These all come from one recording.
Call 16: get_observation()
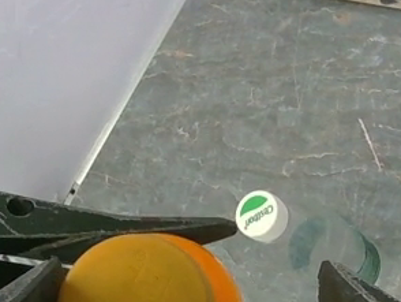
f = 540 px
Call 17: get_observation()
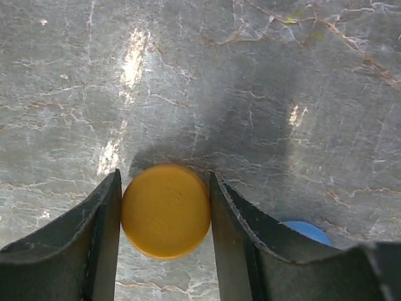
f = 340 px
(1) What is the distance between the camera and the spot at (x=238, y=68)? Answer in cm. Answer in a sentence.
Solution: From the viewpoint of this photo, the spot at (x=238, y=68) is 14.1 cm away.
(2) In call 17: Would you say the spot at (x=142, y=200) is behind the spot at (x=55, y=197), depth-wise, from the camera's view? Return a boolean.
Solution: False
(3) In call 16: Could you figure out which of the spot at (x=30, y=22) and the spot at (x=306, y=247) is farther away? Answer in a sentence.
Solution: Measured from the camera, the farther of the spot at (x=30, y=22) and the spot at (x=306, y=247) is the spot at (x=30, y=22).
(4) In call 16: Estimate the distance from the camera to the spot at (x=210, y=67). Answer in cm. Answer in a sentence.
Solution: From where the picture was taken, the spot at (x=210, y=67) is about 73.8 cm away.
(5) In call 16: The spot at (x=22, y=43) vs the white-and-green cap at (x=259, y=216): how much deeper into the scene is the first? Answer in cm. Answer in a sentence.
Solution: The difference in camera distance, the spot at (x=22, y=43) minus the white-and-green cap at (x=259, y=216), is 39.6 cm.
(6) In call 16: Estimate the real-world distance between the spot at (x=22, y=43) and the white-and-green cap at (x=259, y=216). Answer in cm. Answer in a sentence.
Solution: The segment joining the spot at (x=22, y=43) and the white-and-green cap at (x=259, y=216) has a length of 52.2 cm.
